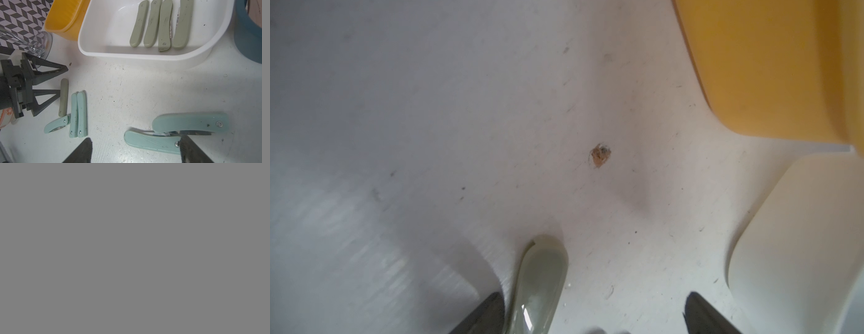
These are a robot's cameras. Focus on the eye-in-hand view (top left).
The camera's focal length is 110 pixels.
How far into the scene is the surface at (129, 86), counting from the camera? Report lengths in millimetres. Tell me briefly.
Estimated at 222 millimetres.

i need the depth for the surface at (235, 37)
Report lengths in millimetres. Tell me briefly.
Estimated at 157 millimetres.

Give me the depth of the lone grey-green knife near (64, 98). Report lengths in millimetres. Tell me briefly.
Approximately 293 millimetres.

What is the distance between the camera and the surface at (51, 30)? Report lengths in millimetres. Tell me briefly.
Around 297 millimetres.

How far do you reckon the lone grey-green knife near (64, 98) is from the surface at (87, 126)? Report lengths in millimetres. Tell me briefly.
It comes to 106 millimetres.

